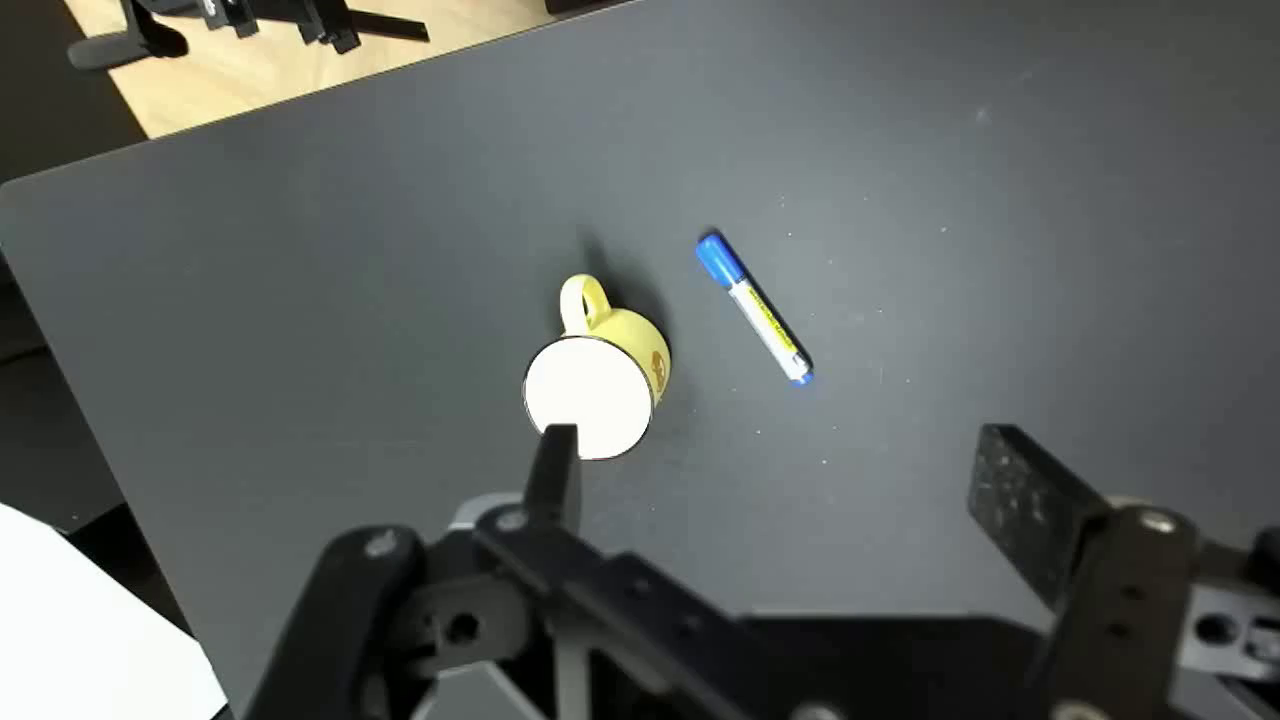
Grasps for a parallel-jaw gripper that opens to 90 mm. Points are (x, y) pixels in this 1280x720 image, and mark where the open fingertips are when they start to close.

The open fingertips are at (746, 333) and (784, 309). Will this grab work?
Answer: Yes

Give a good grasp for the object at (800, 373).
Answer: [[737, 321], [778, 294]]

